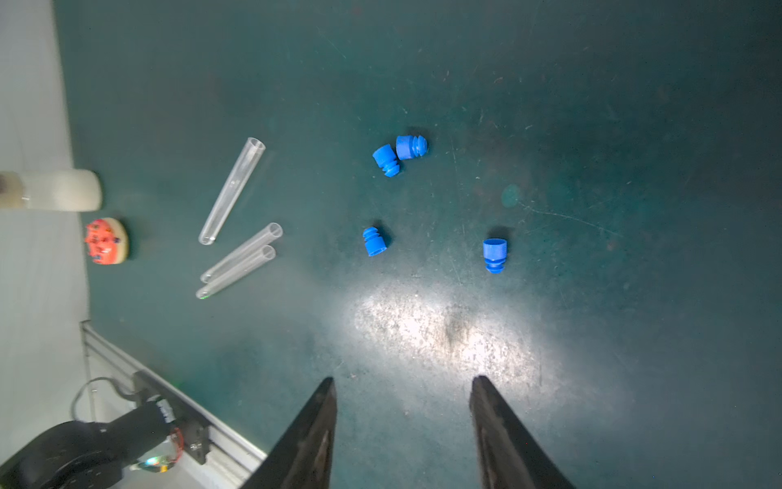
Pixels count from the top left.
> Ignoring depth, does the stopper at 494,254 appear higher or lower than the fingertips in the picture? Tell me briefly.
The stopper at 494,254 is higher in the picture.
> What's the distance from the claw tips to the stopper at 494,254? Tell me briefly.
Distance from the claw tips to the stopper at 494,254 is estimated at 12.1 cm.
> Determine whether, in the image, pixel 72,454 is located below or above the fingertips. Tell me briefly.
Pixel 72,454 appears below the fingertips in the image.
